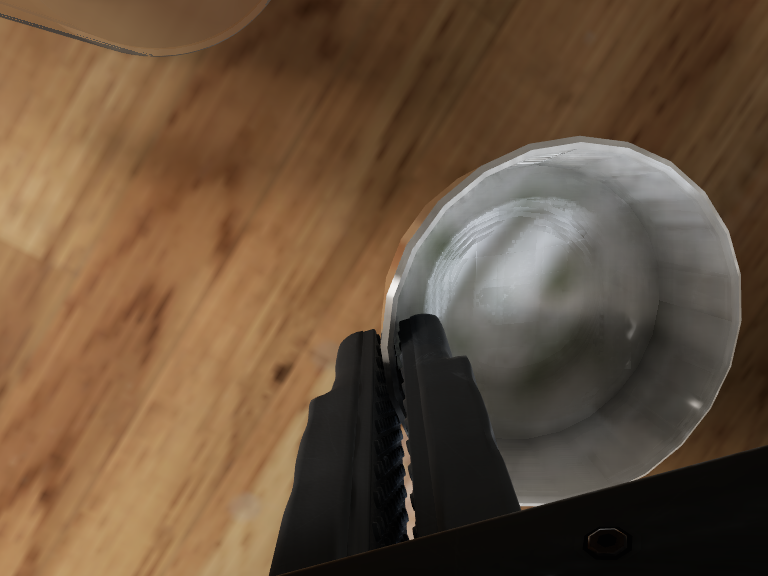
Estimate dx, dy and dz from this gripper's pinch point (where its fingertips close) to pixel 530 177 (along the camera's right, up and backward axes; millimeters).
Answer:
(38, 53, -2)

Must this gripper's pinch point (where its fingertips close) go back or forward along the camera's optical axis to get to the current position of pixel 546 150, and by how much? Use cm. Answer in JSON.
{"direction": "back", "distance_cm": 2.9}

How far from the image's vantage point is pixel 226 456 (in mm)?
256

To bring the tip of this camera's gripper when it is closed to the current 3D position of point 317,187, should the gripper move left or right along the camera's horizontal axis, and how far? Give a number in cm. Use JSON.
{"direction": "left", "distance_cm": 2.9}

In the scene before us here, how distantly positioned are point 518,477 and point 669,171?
9.2 cm

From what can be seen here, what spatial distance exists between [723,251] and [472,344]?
7.5cm

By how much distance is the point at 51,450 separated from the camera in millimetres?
242

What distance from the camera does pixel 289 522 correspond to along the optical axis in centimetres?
10.2

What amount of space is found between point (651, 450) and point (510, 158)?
0.094 m

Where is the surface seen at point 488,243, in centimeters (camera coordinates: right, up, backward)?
(3.2, 1.4, -19.7)

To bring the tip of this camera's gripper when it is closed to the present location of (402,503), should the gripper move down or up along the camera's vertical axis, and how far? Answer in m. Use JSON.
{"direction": "down", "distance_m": 0.023}

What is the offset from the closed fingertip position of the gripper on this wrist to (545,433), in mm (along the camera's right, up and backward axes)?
(47, -25, -18)

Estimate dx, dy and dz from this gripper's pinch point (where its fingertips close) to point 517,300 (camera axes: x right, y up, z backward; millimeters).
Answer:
(38, 17, -18)

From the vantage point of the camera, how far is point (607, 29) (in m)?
0.246

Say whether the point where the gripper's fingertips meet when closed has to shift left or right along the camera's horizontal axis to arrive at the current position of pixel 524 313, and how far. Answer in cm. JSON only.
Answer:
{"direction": "right", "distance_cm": 4.0}

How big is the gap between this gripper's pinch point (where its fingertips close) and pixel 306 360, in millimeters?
77

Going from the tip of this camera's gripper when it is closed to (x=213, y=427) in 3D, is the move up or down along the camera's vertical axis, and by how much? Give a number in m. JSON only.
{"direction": "down", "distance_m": 0.034}

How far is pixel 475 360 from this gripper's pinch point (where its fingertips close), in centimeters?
3.2

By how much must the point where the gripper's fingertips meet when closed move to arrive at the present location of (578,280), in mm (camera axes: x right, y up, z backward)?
(58, 23, -21)

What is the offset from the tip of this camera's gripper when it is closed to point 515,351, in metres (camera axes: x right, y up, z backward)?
(0.038, 0.001, -0.022)
